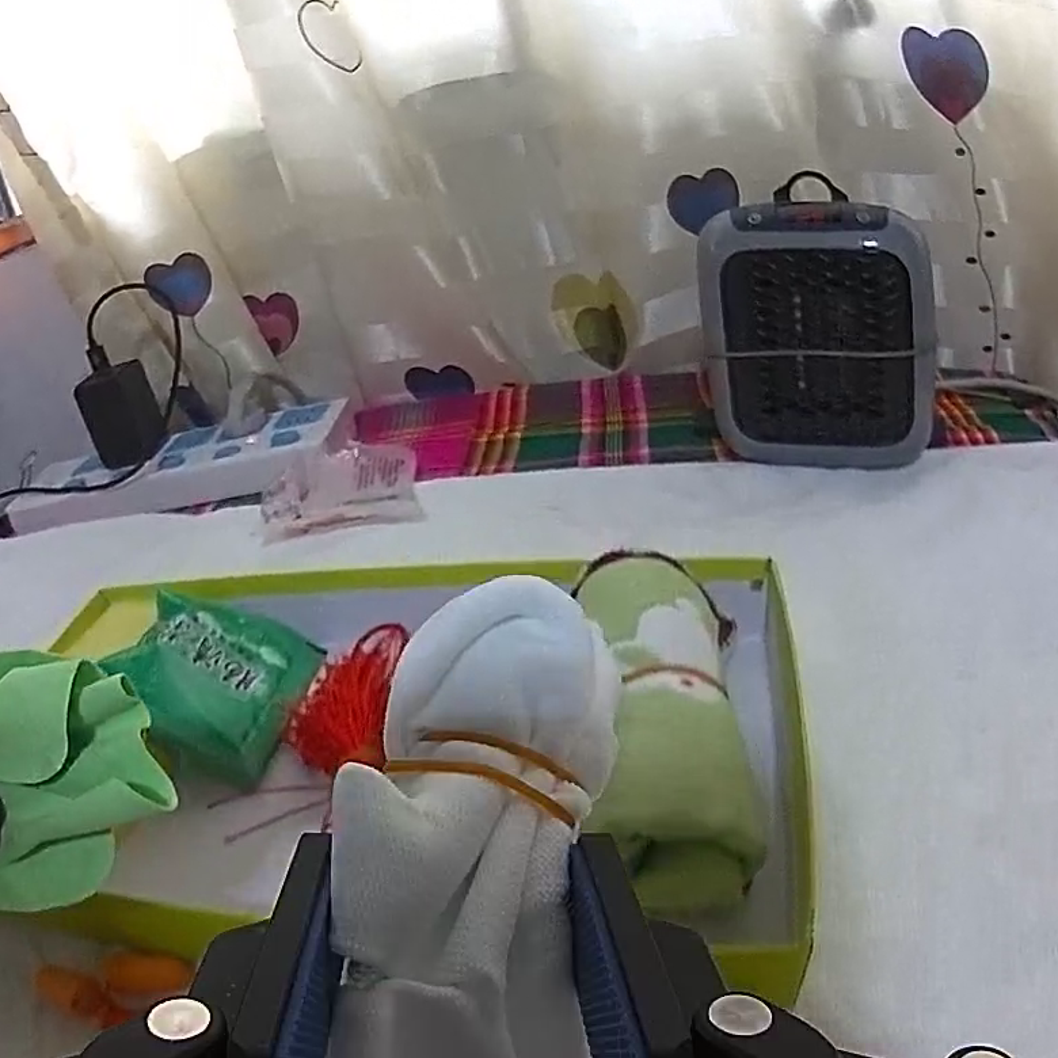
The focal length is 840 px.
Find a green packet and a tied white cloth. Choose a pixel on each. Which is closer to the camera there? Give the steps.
Green packet: at (216, 677), depth ~ 28.5 cm
Tied white cloth: at (456, 1020), depth ~ 9.6 cm
Comparison: 9.6 < 28.5
Closer: tied white cloth
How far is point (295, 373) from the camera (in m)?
0.572
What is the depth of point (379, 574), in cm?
30.7
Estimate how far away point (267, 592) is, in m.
0.323
